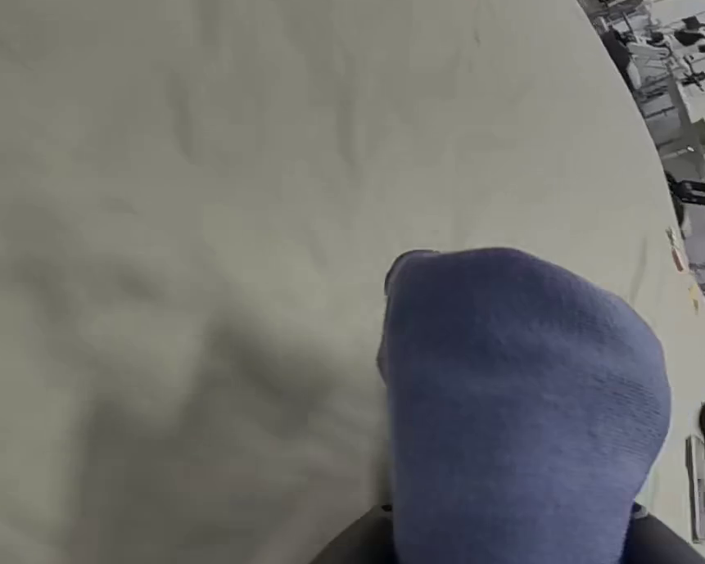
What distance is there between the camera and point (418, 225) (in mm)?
234

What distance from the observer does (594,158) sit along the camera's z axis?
0.52m

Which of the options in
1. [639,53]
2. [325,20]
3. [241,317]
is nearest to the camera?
[241,317]

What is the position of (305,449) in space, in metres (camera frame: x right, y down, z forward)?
(-0.018, 0.056, 0.155)

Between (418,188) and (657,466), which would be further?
(657,466)

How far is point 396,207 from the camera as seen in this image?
0.741ft

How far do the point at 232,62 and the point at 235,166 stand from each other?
46 millimetres

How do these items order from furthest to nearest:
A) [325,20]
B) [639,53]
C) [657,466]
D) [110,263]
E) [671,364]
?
[639,53] → [671,364] → [657,466] → [325,20] → [110,263]

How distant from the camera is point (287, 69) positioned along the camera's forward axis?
0.20 metres

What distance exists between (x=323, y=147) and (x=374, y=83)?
0.06 m

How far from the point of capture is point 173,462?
0.12 meters

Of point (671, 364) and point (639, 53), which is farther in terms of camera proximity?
point (639, 53)

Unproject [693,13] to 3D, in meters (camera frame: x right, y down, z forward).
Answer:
(4.694, -4.202, 4.817)

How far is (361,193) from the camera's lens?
0.691 ft

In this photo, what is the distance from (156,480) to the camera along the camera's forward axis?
11.9 cm

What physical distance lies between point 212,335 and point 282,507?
58mm

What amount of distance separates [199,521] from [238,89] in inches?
5.85

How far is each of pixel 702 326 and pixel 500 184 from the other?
3.400 ft

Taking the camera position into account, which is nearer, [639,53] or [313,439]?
[313,439]

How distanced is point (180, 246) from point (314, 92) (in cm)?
10.0

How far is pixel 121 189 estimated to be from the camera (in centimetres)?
13.4

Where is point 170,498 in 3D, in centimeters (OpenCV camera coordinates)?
(-5.6, 5.8, 12.0)

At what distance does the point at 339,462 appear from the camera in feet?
0.53
